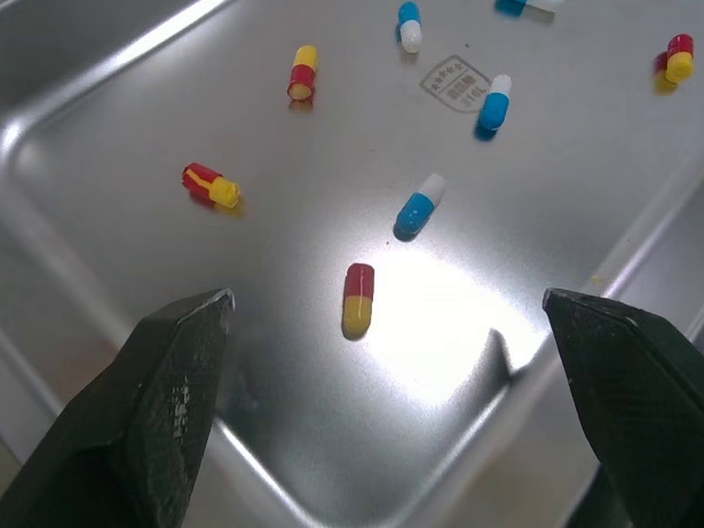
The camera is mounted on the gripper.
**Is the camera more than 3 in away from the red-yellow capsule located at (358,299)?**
Yep

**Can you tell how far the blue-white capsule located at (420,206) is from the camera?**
5.1 in, roughly.

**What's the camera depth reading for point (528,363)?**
I'd estimate 4.6 in.

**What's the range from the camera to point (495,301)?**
It's roughly 4.9 in from the lens.

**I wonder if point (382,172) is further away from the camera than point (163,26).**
Nope

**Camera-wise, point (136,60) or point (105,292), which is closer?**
Closer: point (105,292)

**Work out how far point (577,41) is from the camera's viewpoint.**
Around 6.5 in.

